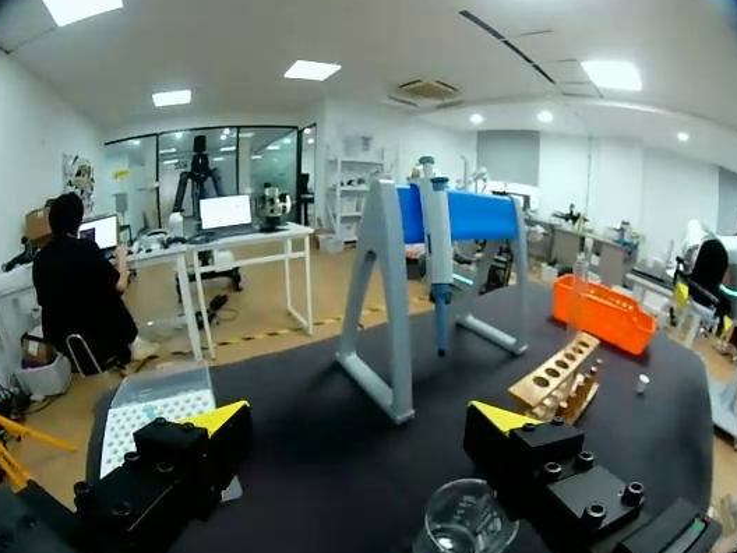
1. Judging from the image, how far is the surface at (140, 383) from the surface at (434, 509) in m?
0.39 m.
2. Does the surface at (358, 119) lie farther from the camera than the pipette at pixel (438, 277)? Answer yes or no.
Yes.
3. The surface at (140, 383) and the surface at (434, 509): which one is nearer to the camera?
The surface at (434, 509).
